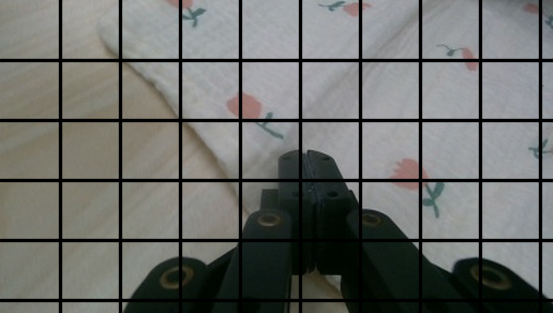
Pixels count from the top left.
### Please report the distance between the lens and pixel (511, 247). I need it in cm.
roughly 11.2 cm

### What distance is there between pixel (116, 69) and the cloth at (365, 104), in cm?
roughly 11.8 cm

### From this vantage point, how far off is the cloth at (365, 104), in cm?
roughly 14.3 cm

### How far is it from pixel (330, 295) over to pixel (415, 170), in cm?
roughly 6.8 cm

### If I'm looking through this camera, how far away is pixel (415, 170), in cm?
roughly 12.4 cm

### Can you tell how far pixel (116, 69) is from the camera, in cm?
roughly 12.4 cm

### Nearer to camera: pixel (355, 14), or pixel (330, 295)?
pixel (330, 295)

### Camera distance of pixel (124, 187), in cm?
roughly 10.4 cm

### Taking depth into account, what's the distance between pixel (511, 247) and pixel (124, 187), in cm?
roughly 15.2 cm

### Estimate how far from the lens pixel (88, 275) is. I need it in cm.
roughly 9.0 cm

